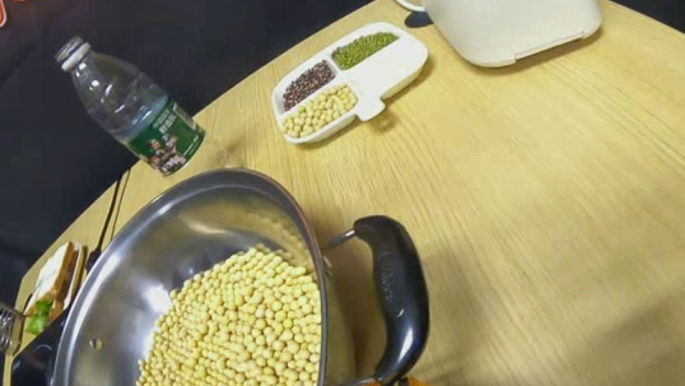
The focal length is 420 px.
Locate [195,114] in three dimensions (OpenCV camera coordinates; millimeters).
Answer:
(-252, -152, 654)

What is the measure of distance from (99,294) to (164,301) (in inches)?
2.23

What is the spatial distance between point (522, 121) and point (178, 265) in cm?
27.3

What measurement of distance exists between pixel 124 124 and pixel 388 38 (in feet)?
0.848

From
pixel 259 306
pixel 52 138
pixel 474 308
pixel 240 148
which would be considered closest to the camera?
pixel 474 308

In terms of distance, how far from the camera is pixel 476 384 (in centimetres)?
15.7

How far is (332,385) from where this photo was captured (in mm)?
132

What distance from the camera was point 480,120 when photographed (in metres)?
0.258

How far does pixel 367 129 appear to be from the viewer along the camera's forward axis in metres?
0.319

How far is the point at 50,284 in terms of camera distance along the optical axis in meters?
0.444

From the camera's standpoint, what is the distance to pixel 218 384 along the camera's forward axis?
21.9cm

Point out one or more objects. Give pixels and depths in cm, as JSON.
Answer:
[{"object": "shiny steel pot", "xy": [133, 301], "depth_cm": 28.8}, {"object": "pale wood-grain table", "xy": [657, 187], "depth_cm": 16.1}]

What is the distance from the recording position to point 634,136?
18.5 cm

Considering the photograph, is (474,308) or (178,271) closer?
(474,308)

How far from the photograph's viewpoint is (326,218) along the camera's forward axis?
0.922ft

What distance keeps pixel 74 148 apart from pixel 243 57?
0.364 meters

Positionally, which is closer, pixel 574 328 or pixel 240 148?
pixel 574 328

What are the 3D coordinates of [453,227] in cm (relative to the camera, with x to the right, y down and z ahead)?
(6.1, 2.1, 21.8)
